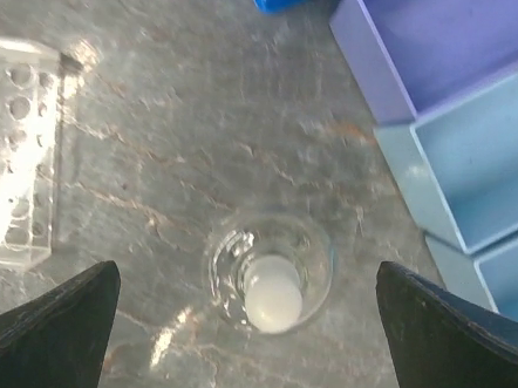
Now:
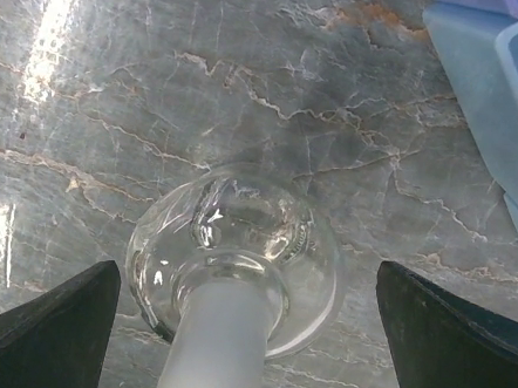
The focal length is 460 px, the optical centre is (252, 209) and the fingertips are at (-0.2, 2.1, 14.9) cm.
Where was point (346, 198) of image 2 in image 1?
[330, 239]
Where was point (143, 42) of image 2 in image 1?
[216, 135]
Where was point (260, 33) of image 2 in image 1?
[285, 135]
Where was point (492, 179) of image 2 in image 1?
[417, 228]
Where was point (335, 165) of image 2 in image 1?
[324, 217]
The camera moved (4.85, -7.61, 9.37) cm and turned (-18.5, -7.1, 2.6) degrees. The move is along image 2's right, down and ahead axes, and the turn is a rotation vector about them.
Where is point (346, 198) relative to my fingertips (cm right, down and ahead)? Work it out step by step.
In image 1: (330, 239)
Lens distortion: small
Without the rotation = (330, 239) rotated by (18.5, 7.1, -2.6) degrees = (392, 81)
Parallax in y = 81 - 198 = -117 px
Pixels from centre = 81 - 209 = -128 px
Depth = (focal length * move down - pixels from centre * move ahead) / parallax = (460 * (-7.61) - (-128) * 9.37) / (-117) = (-3500.6 - (-1199.36)) / (-117) = -2301.24 / (-117) = 19.7 cm
Right of the camera = (x - centre x) * depth / focal length = (346 - 252) * 19.7 / 460 = 4.0 cm
Down from the camera = (y - centre y) * depth / focal length = (198 - 209) * 19.7 / 460 = -0.5 cm
From the fingertips = (right, down, depth) - fingertips = (4.0, -0.5, 19.7) - (-0.2, 2.1, 14.9) = (4.2, -2.6, 4.8) cm
Between the fingers? no
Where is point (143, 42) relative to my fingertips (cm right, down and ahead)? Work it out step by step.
In image 1: (216, 135)
Lens distortion: small
Without the rotation = (216, 135) rotated by (18.5, 7.1, -2.6) degrees = (265, -31)
Parallax in x = 265 - 143 = 122 px
Pixels from centre = 265 - 252 = 13 px
Depth = (focal length * move right - pixels from centre * move ahead) / parallax = (460 * 4.85 - 13 * 9.37) / 122 = (2231 - 121.81) / 122 = 2109.19 / 122 = 17.3 cm
Right of the camera = (x - centre x) * depth / focal length = (143 - 252) * 17.3 / 460 = -4.1 cm
Down from the camera = (y - centre y) * depth / focal length = (42 - 209) * 17.3 / 460 = -6.3 cm
From the fingertips = (right, down, depth) - fingertips = (-4.1, -6.3, 17.3) - (-0.2, 2.1, 14.9) = (-3.9, -8.4, 2.4) cm
Between the fingers? no
